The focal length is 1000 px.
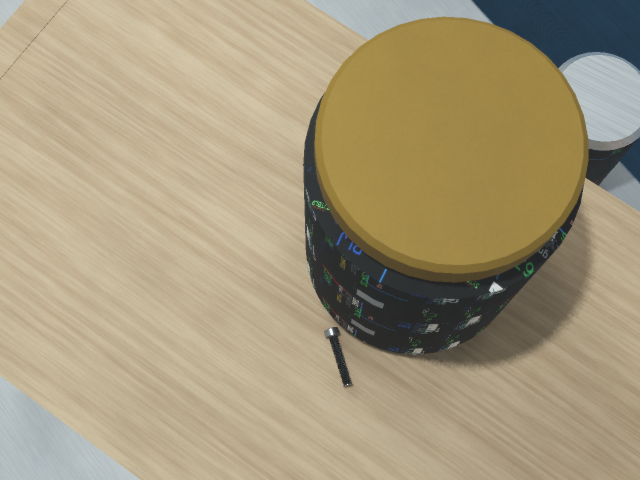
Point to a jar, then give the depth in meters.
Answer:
(438, 181), 0.293 meters

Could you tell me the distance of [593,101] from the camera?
61.9 centimetres

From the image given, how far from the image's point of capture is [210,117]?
43.9 cm

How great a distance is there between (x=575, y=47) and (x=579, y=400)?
3.451ft

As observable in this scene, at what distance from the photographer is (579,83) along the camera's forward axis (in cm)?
62.3

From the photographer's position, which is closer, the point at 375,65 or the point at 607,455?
the point at 375,65

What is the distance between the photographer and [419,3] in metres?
0.77

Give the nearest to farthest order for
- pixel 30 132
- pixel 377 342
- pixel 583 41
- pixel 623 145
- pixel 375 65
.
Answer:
pixel 375 65, pixel 377 342, pixel 30 132, pixel 623 145, pixel 583 41

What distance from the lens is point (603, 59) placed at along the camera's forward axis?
627 mm

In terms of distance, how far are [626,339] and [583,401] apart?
3.2 cm

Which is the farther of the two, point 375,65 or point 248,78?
point 248,78

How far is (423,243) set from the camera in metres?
0.29

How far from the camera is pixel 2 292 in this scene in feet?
1.37

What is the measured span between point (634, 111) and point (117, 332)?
36.4cm

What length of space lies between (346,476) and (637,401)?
122 millimetres

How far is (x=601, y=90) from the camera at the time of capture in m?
0.62

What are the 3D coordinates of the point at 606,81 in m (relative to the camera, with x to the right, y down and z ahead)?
(0.178, -0.098, 0.623)

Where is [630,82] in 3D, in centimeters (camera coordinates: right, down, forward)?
(19.3, -9.8, 62.3)
